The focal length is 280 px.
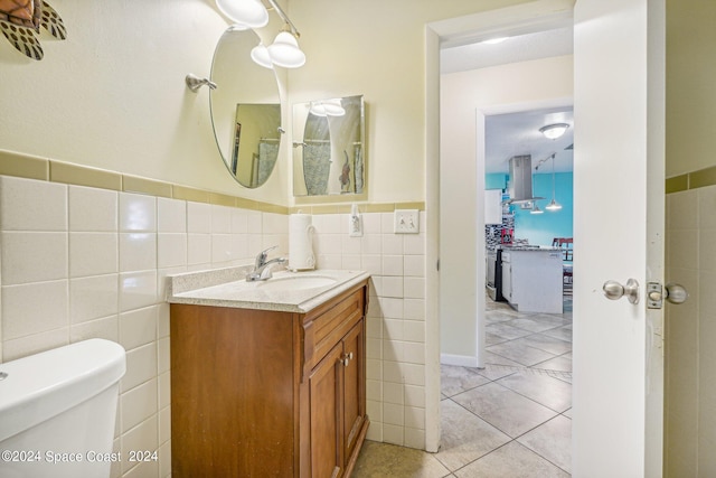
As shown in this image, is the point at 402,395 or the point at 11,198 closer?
the point at 11,198

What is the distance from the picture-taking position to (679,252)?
0.87 m

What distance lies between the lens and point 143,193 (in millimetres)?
815

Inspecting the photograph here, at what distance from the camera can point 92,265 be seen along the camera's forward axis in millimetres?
693

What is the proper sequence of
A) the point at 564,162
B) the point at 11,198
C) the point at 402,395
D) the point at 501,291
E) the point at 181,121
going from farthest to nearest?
1. the point at 564,162
2. the point at 501,291
3. the point at 402,395
4. the point at 181,121
5. the point at 11,198

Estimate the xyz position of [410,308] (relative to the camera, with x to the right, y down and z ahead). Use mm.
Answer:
(257, 342, 1377)

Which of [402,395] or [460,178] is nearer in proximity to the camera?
[402,395]

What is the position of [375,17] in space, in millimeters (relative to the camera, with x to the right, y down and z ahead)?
(88, -1129, 1424)

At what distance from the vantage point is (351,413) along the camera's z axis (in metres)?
1.22

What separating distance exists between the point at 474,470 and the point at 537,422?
59 centimetres

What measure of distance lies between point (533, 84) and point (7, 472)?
299 cm

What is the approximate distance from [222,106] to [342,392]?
1.22m

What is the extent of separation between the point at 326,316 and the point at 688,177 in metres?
1.18

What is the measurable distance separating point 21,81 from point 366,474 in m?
1.66

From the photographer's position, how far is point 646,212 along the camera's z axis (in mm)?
696

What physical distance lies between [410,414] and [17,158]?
1612 mm

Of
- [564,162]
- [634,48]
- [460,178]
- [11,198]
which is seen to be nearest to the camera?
[11,198]

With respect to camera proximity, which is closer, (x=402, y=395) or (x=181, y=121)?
(x=181, y=121)

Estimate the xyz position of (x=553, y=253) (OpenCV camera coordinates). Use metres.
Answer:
(2.73, 0.20, 3.90)

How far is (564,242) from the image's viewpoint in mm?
6301

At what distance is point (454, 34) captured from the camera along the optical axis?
131 centimetres

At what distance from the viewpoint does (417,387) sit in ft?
4.45

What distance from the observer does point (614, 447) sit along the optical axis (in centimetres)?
84
